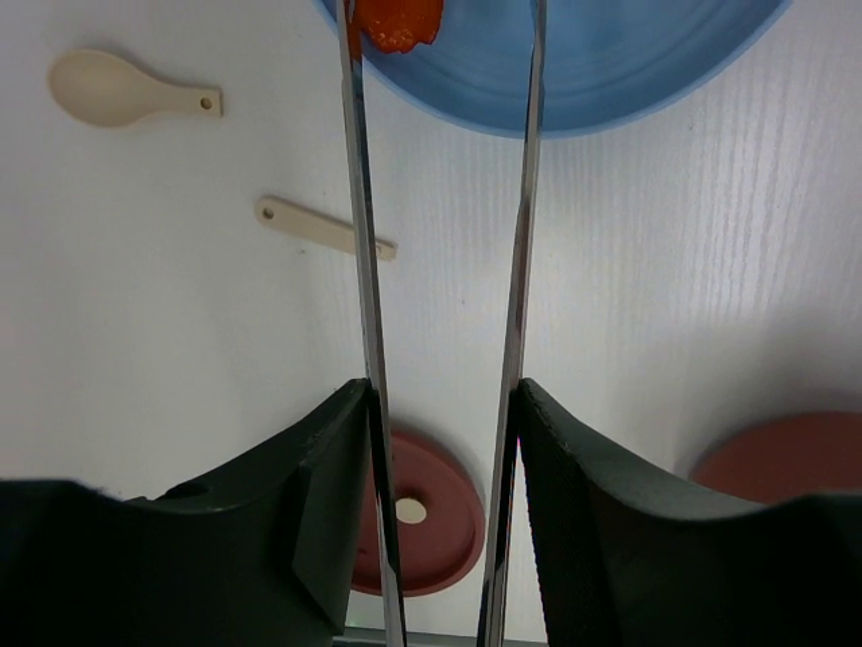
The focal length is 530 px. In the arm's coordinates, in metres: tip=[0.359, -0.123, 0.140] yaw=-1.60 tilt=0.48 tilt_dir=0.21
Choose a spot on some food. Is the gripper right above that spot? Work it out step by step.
Food: pixel (396, 26)
Spot straight below the gripper: (474, 263)
Gap right in the image ≈ -0.029 m
Gap up in the image ≈ 0.103 m
Image right, in the arm's axes = (cos(yaw), sin(yaw)) = (cos(-1.60), sin(-1.60)) = (-0.029, -1.000)
Image up, in the arm's axes = (-sin(yaw), cos(yaw)) = (1.000, -0.029)
Move = gap right * image right + gap up * image up = -0.029 * (-0.029, -1.000) + 0.103 * (1.000, -0.029) = (0.104, 0.026) m
Goal = tip + move = (0.359, -0.123) + (0.104, 0.026) = (0.463, -0.097) m
Length of the move = sqrt(0.104^2 + 0.026^2) = 0.107 m
Lined up (within 0.02 m)? 0.107 >= 0.02, so no
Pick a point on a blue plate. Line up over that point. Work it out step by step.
Blue plate: pixel (624, 57)
Spot straight below the gripper: (474, 263)
Gap right in the image ≈ 0.060 m
Gap up in the image ≈ 0.092 m
Image right, in the arm's axes = (cos(yaw), sin(yaw)) = (cos(-1.60), sin(-1.60)) = (-0.029, -1.000)
Image up, in the arm's axes = (-sin(yaw), cos(yaw)) = (1.000, -0.029)
Move = gap right * image right + gap up * image up = 0.060 * (-0.029, -1.000) + 0.092 * (1.000, -0.029) = (0.090, -0.063) m
Goal = tip + move = (0.359, -0.123) + (0.090, -0.063) = (0.449, -0.186) m
Length of the move = sqrt(0.090^2 + (-0.063)^2) = 0.110 m
Lined up to begin with (within 0.02 m)? 0.110 >= 0.02, so no
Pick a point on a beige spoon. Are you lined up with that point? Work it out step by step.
Beige spoon: pixel (94, 84)
Spot straight below the gripper: (474, 263)
Gap right in the image ≈ -0.174 m
Gap up in the image ≈ 0.086 m
Image right, in the arm's axes = (cos(yaw), sin(yaw)) = (cos(-1.60), sin(-1.60)) = (-0.029, -1.000)
Image up, in the arm's axes = (-sin(yaw), cos(yaw)) = (1.000, -0.029)
Move = gap right * image right + gap up * image up = -0.174 * (-0.029, -1.000) + 0.086 * (1.000, -0.029) = (0.091, 0.172) m
Goal = tip + move = (0.359, -0.123) + (0.091, 0.172) = (0.450, 0.049) m
Length of the move = sqrt(0.091^2 + 0.172^2) = 0.195 m
Lined up (within 0.02 m)? 0.195 >= 0.02, so no
